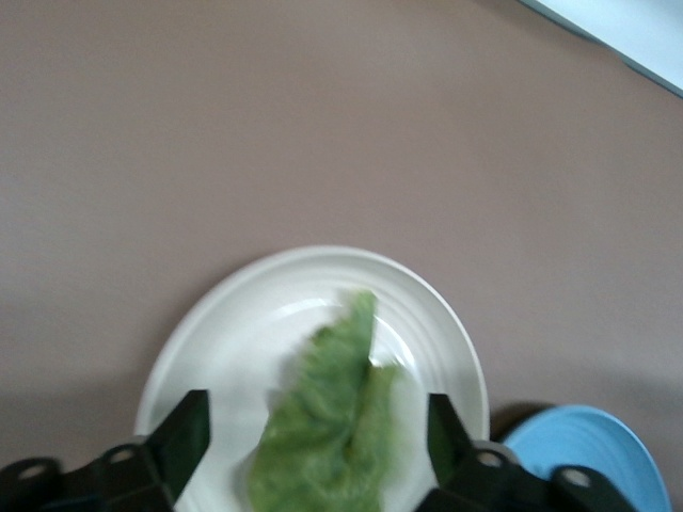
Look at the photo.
What's the range from the camera to the lettuce seen at (330, 427) in cm? 22.5 cm
What's the range from the camera to point (395, 353) in cm? 25.5 cm
What's the range from the camera to point (186, 37) in cm? 24.0 cm
What's the range from the camera to point (616, 370) in cm? 33.8 cm
What's the range from the camera to point (631, 30) in cm? 38.5 cm
What's the range from the camera to point (259, 478) in cm? 21.1 cm
